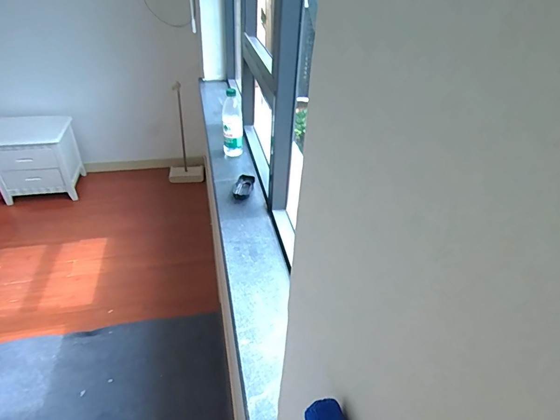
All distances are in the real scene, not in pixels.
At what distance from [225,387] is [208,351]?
18.8cm

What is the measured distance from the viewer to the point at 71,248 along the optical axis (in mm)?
2197

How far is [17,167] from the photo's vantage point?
2.321 m

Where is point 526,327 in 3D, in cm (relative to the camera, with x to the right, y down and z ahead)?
(30.3, 14.4, 45.1)

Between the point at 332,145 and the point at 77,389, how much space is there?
1.667 m

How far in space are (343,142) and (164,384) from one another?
60.54 inches

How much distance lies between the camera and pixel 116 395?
59.91 inches

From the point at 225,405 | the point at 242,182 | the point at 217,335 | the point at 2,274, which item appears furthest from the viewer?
the point at 2,274

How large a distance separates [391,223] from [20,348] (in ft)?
6.208

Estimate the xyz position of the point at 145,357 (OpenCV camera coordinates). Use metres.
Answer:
(-0.613, 0.670, 1.670)

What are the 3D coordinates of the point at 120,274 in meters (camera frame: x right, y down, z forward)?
(-0.903, 0.363, 2.081)

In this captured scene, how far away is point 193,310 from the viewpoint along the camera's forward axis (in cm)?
191.0

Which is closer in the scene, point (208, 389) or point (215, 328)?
point (208, 389)

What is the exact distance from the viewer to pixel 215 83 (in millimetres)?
2045

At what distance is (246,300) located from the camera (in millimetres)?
785

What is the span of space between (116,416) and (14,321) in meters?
0.777

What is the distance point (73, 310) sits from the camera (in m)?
1.877

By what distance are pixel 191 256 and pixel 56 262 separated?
0.747 m

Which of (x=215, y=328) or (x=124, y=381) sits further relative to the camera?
(x=215, y=328)

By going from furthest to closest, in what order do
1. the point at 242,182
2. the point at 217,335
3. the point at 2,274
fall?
the point at 2,274
the point at 217,335
the point at 242,182

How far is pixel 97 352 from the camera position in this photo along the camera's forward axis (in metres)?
1.645

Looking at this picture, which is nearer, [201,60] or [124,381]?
[124,381]

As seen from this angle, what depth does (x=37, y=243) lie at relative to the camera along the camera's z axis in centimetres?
224.7
